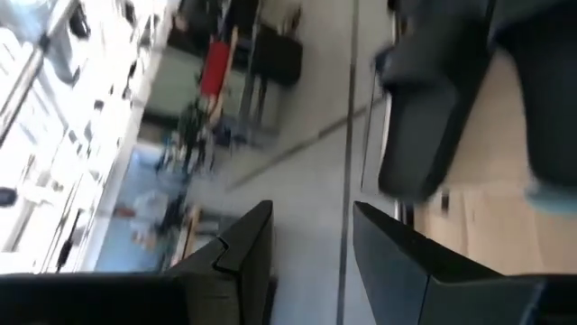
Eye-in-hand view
Q: Measure the sideways offset of the black slide seen at (416,156) from the jaws. Measure in millimetres. A rough figure will do.
A: 133 millimetres to the right
Q: From the tips of the fingers, how far forward along the approach axis is the black slide seen at (416,156) (millimetres)? A rough figure will do.
A: Roughly 222 millimetres
